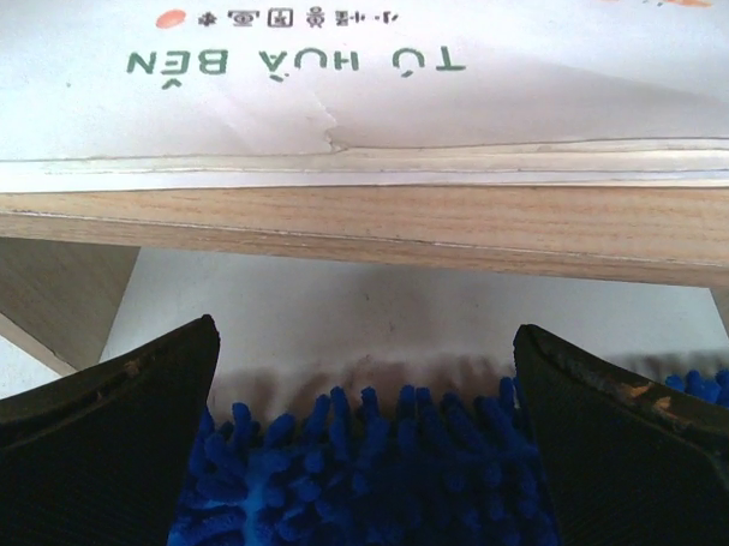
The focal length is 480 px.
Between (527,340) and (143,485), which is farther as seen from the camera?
(527,340)

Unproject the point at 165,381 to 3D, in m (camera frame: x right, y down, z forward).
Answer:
(-0.047, 0.025, 0.111)

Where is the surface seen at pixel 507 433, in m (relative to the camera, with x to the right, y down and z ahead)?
(0.054, 0.060, 0.177)

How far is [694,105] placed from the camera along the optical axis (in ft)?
0.40

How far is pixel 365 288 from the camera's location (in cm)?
24.7

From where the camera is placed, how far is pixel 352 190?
117 millimetres

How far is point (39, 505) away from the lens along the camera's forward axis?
2.77 inches

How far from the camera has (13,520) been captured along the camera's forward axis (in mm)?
67

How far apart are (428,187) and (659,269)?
62 mm

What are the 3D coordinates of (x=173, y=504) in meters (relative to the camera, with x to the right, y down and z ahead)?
(-0.048, 0.058, 0.118)

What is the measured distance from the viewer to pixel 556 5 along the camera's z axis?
13.7 centimetres

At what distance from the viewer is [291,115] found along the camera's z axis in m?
0.11

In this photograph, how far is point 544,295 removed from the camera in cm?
25.0

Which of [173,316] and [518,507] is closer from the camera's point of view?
[518,507]

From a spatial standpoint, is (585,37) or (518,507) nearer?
(585,37)

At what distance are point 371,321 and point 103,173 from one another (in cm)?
15.0

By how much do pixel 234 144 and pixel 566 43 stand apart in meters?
0.09

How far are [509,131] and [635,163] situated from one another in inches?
1.27

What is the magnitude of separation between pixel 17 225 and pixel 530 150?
0.13 m

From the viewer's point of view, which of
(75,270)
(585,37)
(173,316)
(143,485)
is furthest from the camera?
(173,316)

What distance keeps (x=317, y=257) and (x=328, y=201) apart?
1.5 cm

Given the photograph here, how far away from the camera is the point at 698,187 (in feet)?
0.40

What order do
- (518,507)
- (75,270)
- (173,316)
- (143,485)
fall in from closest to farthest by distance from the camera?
(143,485), (518,507), (75,270), (173,316)
